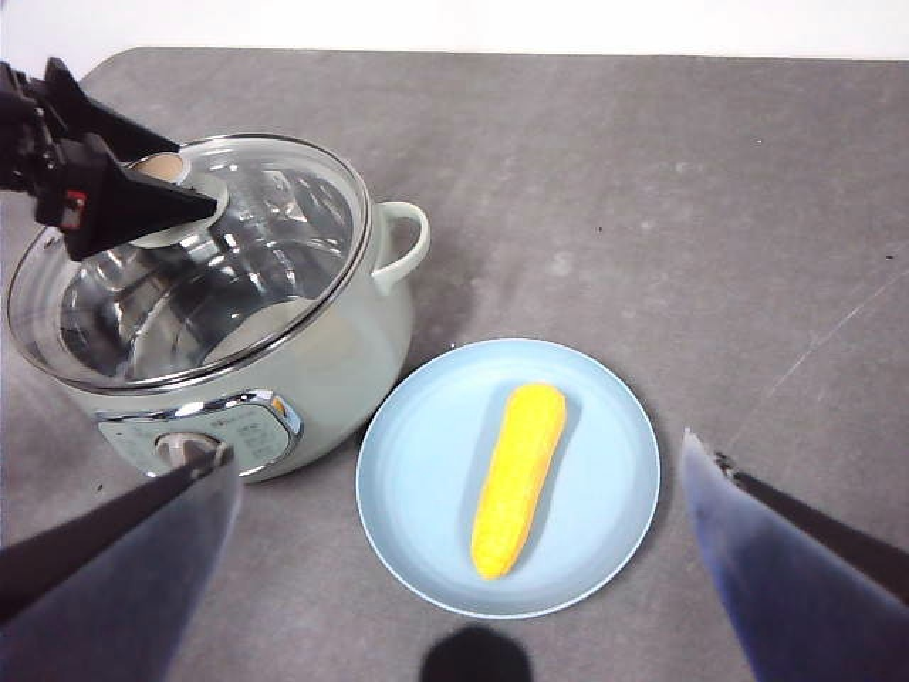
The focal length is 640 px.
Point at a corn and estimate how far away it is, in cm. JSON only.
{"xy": [534, 411], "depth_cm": 42.4}
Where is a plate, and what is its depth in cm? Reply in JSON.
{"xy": [433, 432], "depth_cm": 46.5}
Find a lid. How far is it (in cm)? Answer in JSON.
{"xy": [172, 306], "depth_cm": 51.0}
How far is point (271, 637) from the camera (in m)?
0.40
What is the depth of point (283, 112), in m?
0.78
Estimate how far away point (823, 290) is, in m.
0.49
